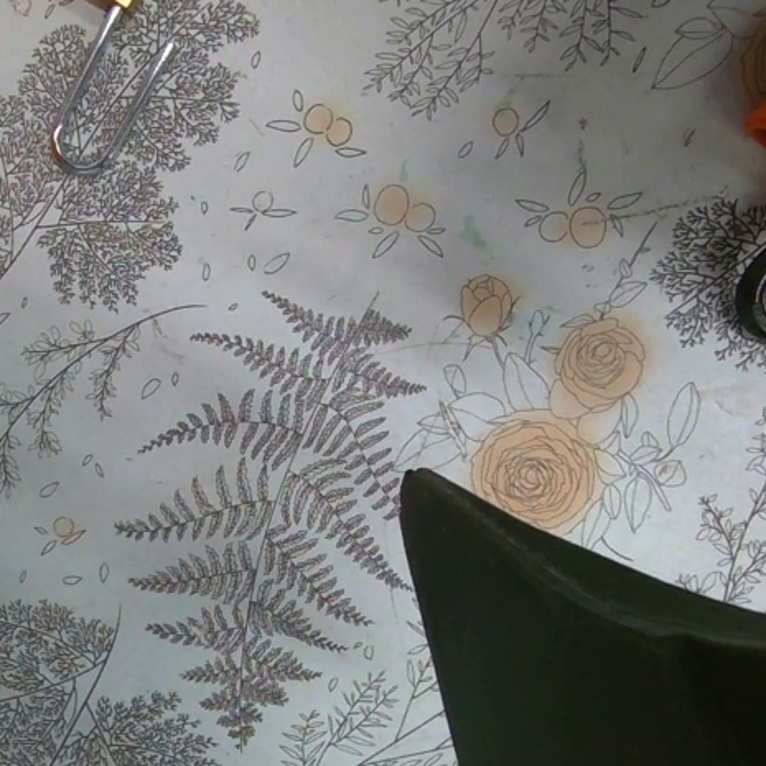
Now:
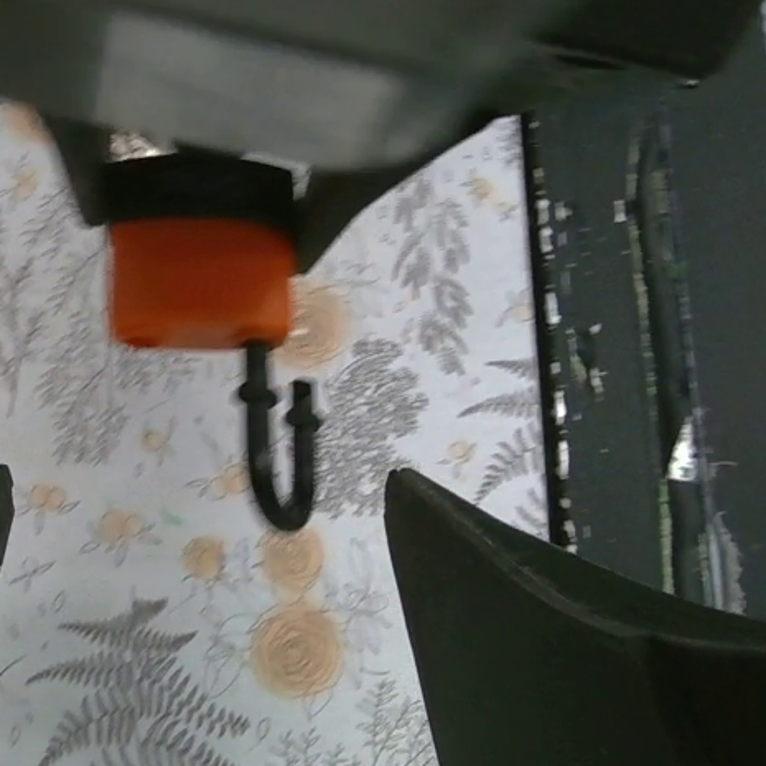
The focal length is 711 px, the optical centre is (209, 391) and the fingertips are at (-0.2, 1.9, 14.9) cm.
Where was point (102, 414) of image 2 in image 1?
[459, 50]
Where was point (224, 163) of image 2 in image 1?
out of view
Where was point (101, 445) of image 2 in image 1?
[434, 92]
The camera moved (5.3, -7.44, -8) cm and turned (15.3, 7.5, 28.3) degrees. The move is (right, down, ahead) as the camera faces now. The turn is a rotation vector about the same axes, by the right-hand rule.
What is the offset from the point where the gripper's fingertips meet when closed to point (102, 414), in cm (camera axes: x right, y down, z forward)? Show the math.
Match in image 1: (459, 50)
Lens distortion: small
Corrected for the turn = (459, 50) rotated by (-15.3, -7.5, -28.3) degrees = (219, 214)
Shift in y = 214 - 414 = -200 px
Pixels from centre = 214 - 391 = -177 px
Depth = (focal length · move down - pixels from centre · move ahead) / shift = (711 · (-7.44) - (-177) · (-8)) / (-200) = (-5289.84 - 1416) / (-200) = -6705.84 / (-200) = 33.5 cm
Right of the camera = (x - centre x) · depth / focal length = (102 - 209) · 33.5 / 711 = -5.0 cm
Down from the camera = (y - centre y) · depth / focal length = (414 - 391) · 33.5 / 711 = 1.1 cm
Offset = (right, down, depth) - fingertips = (-5.0, 1.1, 33.5) - (-0.2, 1.9, 14.9) = (-4.8, -0.8, 18.6) cm
Between the fingers? no
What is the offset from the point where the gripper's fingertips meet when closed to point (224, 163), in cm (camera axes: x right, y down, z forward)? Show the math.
Match in image 1: out of view, so can't triangulate
Depth ≈ 16.2 cm
Right of the camera = (x - centre x) · depth / focal length = (224 - 209) · 16.2 / 711 = 0.3 cm
Down from the camera = (y - centre y) · depth / focal length = (163 - 391) · 16.2 / 711 = -5.2 cm
Offset = (right, down, depth) - fingertips = (0.3, -5.2, 16.2) - (-0.2, 1.9, 14.9) = (0.5, -7.1, 1.3) cm
Between the fingers? no
